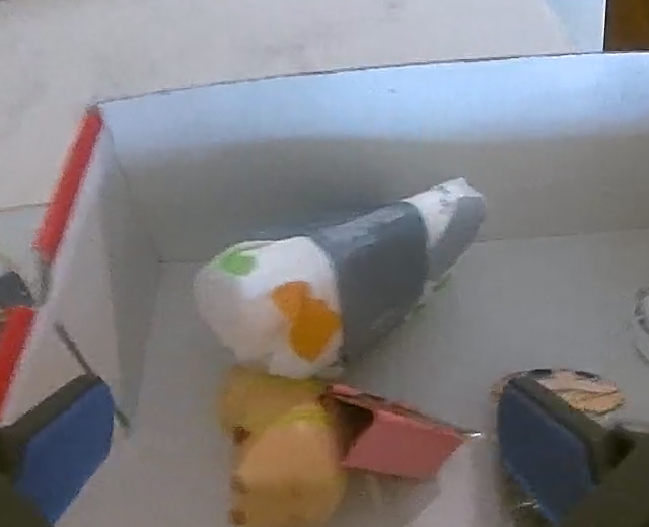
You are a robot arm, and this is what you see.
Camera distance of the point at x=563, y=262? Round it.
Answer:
0.35 m
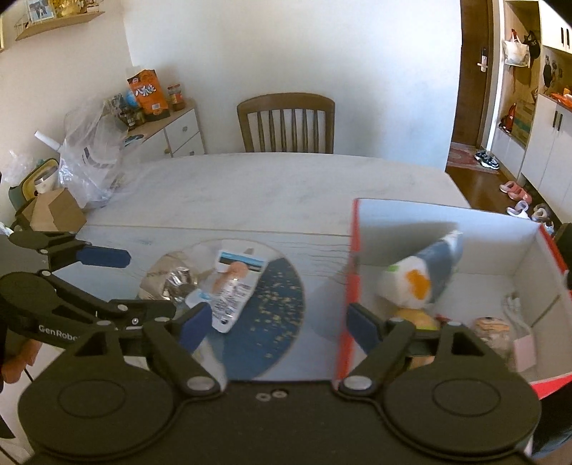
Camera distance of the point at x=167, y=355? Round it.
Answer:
0.06 m
